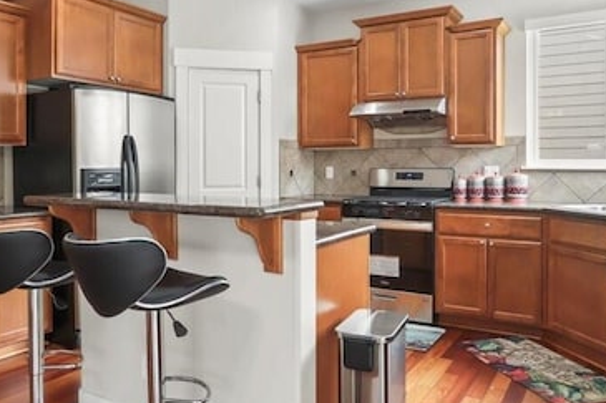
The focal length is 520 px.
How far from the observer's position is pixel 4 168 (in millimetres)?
3822

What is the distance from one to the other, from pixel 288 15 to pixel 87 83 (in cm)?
196

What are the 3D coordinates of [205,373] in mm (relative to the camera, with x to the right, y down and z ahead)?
(-400, 696, 2159)

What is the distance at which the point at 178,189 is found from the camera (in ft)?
14.2

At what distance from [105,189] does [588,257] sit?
10.3ft

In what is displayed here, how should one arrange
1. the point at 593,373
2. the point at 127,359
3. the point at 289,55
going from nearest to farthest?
the point at 127,359
the point at 593,373
the point at 289,55

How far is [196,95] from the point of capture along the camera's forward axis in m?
4.39

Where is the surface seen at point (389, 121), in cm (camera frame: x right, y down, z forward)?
(76, -71, 454)

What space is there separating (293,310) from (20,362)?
2286 mm

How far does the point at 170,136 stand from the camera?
165 inches

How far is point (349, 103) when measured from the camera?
15.0ft

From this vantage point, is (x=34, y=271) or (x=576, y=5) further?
(x=576, y=5)

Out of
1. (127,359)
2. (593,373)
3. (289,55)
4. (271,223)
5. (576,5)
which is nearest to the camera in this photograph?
(271,223)

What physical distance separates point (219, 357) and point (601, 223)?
2320mm

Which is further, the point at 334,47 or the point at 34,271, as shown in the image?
the point at 334,47

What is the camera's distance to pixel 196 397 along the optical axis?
2.19 metres

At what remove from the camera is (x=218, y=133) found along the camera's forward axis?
4487 millimetres

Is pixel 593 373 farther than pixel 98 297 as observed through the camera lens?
Yes

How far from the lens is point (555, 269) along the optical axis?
3447 millimetres

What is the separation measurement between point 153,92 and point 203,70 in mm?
465

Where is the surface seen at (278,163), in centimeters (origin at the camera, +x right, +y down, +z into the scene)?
(-23, -36, 472)

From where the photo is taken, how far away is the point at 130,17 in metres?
4.02

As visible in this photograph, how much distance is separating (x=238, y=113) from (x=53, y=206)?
242 centimetres
